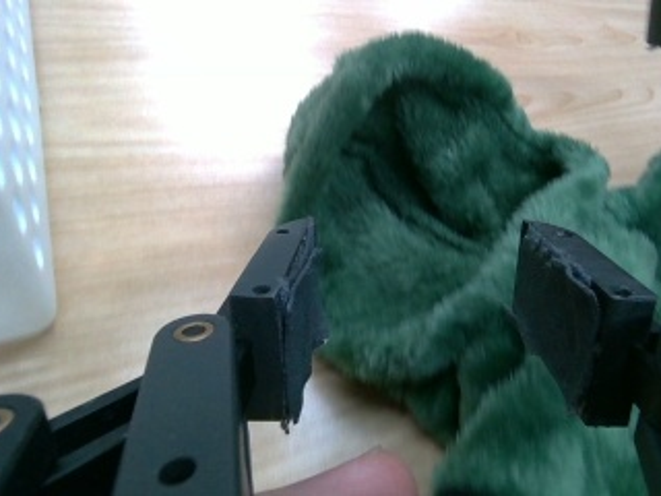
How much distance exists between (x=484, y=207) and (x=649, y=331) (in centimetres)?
9.4

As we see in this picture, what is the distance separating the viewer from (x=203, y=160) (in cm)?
17.6

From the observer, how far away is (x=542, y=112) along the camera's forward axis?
0.251m

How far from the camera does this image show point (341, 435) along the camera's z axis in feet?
0.423

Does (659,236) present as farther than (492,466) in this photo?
Yes

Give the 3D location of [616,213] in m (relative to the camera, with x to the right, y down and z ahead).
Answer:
(0.090, -0.011, 0.132)

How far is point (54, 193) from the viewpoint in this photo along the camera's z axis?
0.155 metres

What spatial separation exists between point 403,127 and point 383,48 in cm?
3.1

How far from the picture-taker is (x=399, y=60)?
12.0cm

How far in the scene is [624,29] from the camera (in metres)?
0.359

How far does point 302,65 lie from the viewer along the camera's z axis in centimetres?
22.5

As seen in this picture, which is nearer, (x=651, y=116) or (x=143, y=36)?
(x=143, y=36)

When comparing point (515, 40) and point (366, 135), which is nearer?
point (366, 135)

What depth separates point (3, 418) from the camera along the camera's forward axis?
0.179 feet

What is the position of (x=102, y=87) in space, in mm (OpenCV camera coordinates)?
(-90, -64, 186)

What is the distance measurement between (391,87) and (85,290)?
0.354ft

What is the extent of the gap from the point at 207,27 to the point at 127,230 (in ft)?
0.412
